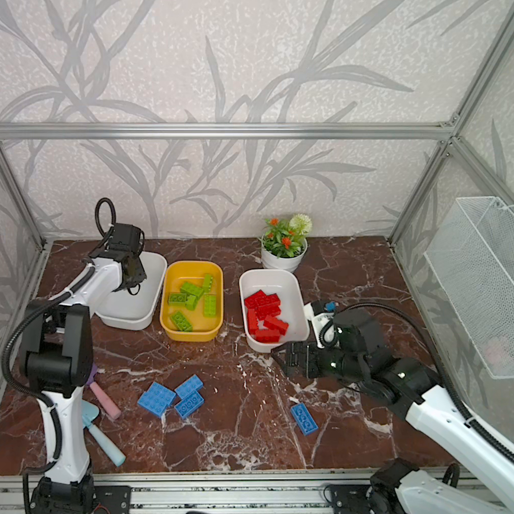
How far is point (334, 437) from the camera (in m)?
0.840
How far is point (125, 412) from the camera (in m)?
0.873
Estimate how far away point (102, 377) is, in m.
0.932
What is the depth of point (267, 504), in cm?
76.3
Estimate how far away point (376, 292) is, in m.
1.101
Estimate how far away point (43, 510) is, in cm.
74.2
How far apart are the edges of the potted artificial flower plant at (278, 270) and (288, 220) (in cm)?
14.3
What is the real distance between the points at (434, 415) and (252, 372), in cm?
48.4
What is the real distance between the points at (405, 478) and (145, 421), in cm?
52.7
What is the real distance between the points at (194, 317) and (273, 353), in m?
0.333
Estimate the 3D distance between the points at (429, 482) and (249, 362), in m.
0.441
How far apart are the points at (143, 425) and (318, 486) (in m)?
0.401
